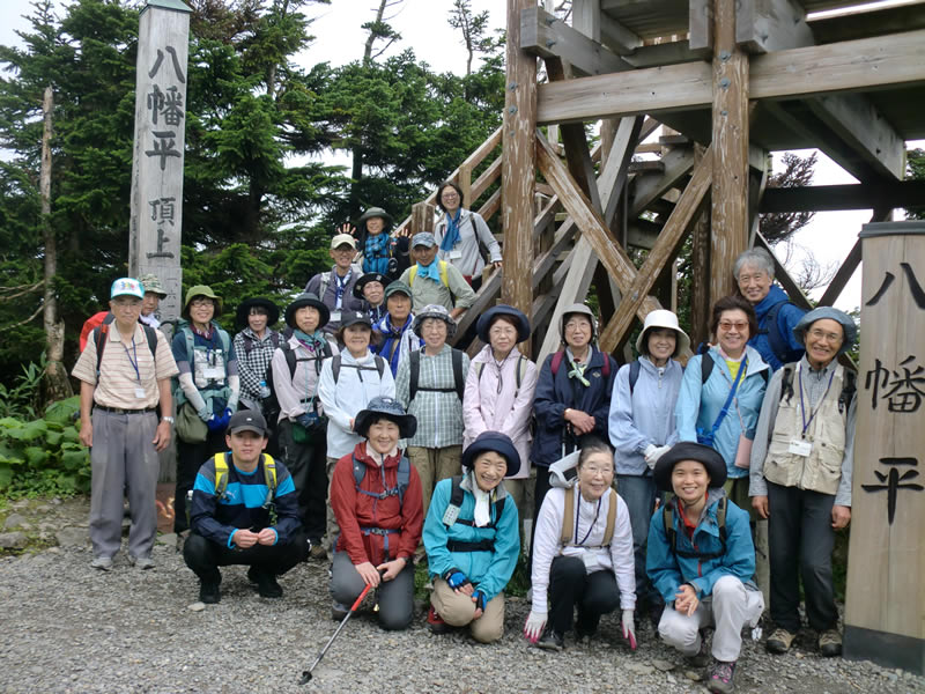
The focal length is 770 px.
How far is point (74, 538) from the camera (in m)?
6.50
